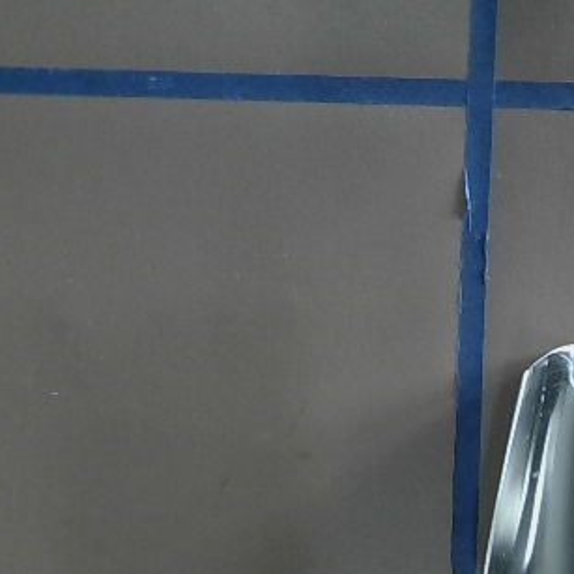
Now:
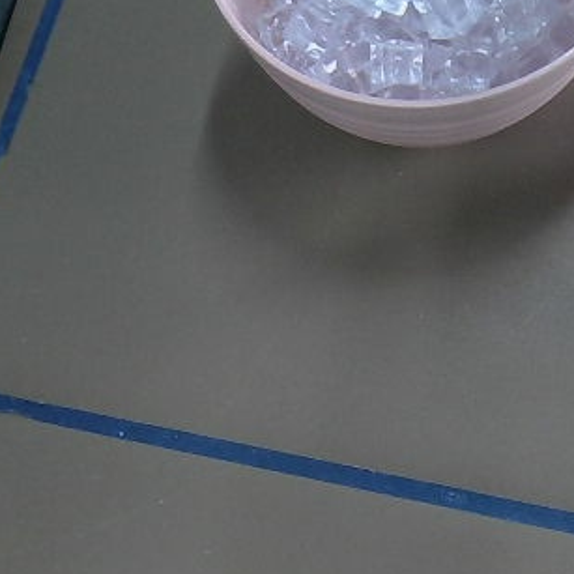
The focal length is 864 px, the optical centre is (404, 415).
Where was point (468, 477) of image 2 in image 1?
[170, 55]
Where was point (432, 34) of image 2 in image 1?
out of view
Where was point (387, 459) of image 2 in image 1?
[66, 50]
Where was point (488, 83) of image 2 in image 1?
out of view
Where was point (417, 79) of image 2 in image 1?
out of view
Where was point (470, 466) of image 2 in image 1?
[170, 40]
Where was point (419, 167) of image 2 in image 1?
out of view
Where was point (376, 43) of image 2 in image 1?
out of view
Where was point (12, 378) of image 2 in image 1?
out of view
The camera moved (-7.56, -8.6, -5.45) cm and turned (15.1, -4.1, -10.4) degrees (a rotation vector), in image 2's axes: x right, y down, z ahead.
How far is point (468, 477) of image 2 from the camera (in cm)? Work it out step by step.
Match in image 1: (170, 55)
Lens distortion: small
With the camera's turn undone = (170, 55) rotated by (-15.1, 4.1, 10.4) degrees = (293, 276)
Parallax in y = 276 - 477 = -201 px
Pixels from centre = 276 - 415 = -139 px
Depth = (focal length · move down - pixels from centre · move ahead) / parallax = (864 · (-8.6) - (-139) · (-5.45)) / (-201) = (-7430.4 - 757.55) / (-201) = -8187.95 / (-201) = 40.7 cm
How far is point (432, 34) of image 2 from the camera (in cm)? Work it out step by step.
Match in image 1: out of view, so can't triangulate
Depth by eye ≈ 39.7 cm
